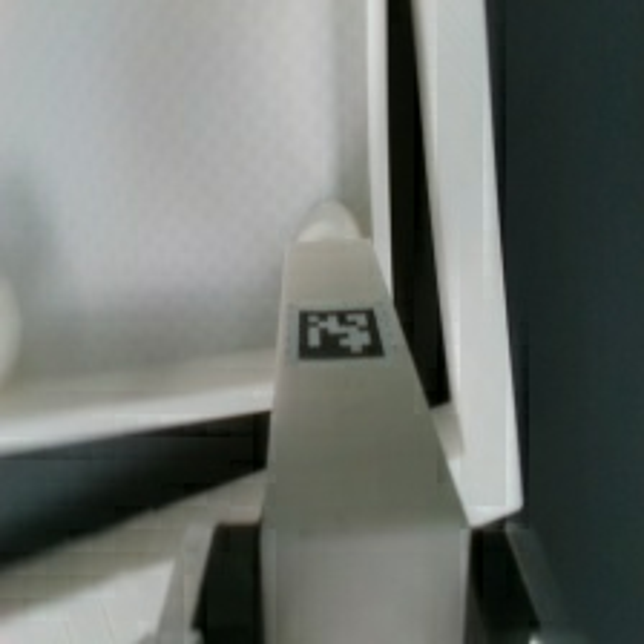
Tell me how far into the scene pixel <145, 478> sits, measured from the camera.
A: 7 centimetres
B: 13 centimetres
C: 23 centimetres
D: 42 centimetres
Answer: C
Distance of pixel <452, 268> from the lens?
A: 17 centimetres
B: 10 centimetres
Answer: A
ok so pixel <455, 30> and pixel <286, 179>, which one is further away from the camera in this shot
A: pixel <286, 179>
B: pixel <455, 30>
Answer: A
